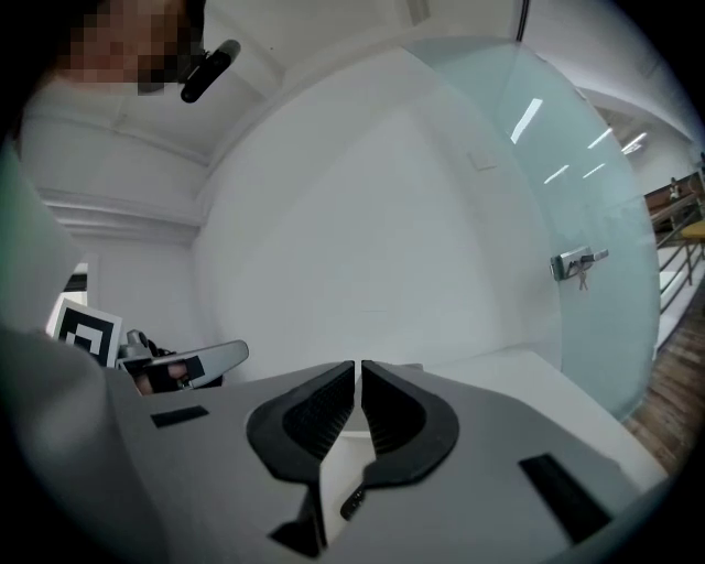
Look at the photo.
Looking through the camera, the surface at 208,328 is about 115 centimetres away.
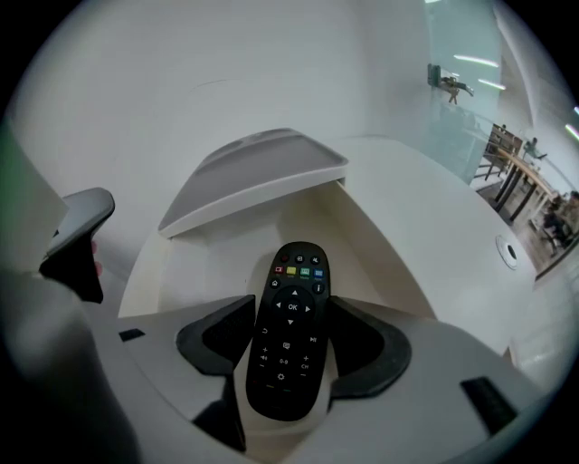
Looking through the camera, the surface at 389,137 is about 36 centimetres away.
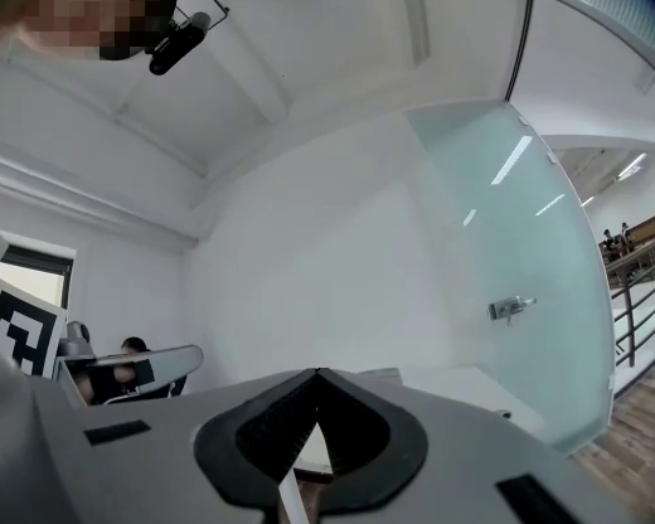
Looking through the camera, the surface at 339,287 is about 105 centimetres away.
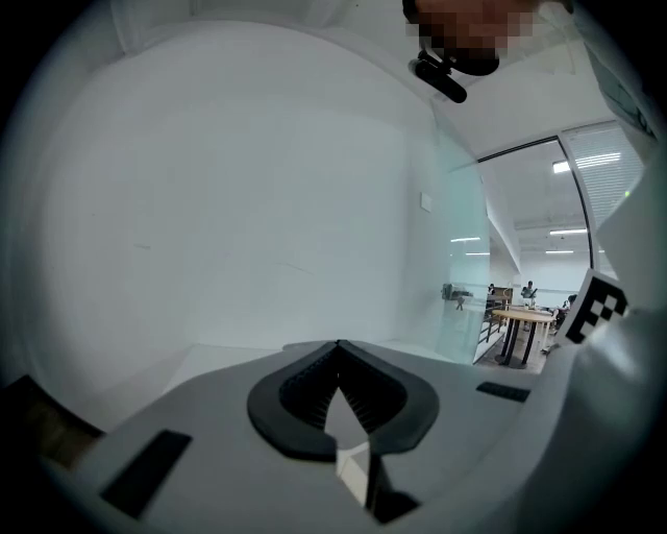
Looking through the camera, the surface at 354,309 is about 53 centimetres away.
